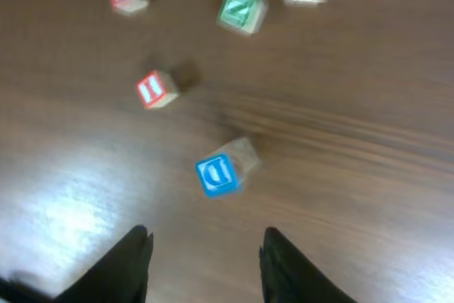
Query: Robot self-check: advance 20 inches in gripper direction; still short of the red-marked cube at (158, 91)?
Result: No
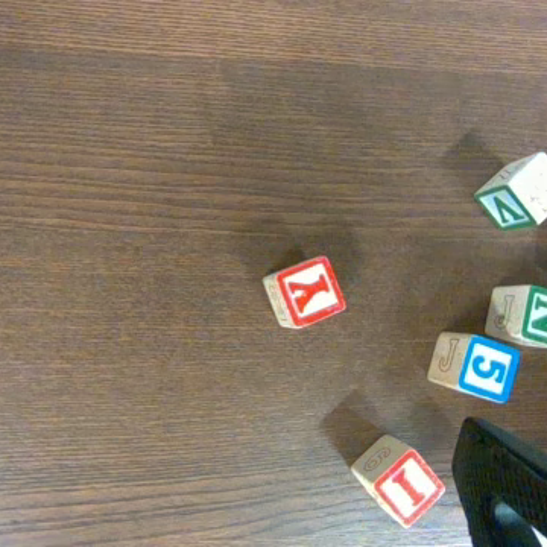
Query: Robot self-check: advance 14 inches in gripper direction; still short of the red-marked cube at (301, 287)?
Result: No
